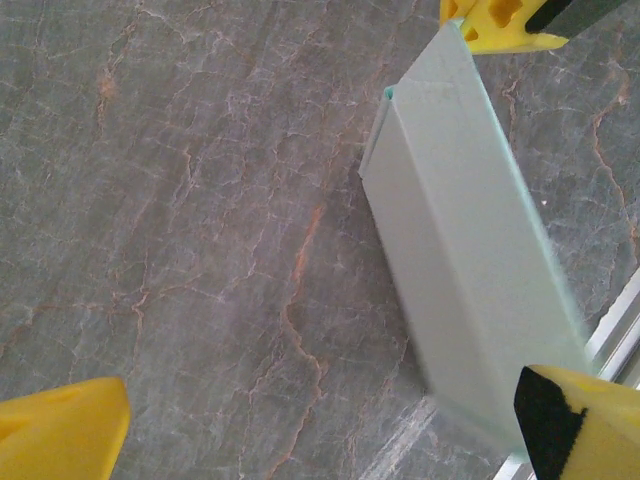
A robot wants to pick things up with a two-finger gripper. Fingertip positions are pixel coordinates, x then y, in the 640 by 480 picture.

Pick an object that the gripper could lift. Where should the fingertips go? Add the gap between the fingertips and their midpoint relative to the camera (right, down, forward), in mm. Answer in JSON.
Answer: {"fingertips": [[376, 255], [551, 219]], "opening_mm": 75, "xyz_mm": [61, -2, 159]}

